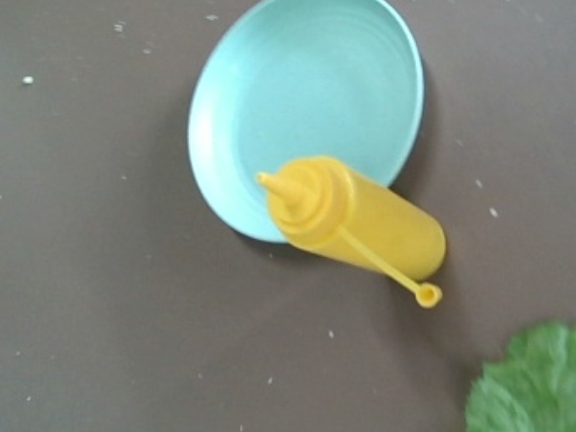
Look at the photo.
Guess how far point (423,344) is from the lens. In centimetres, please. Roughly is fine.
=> 42 centimetres.
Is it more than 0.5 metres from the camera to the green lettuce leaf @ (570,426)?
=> No.
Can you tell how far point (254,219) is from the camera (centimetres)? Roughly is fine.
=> 49 centimetres.
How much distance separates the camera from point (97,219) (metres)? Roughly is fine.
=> 0.61 metres.
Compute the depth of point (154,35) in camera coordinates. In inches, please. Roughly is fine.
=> 24 inches.
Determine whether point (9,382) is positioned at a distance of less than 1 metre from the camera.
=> Yes.
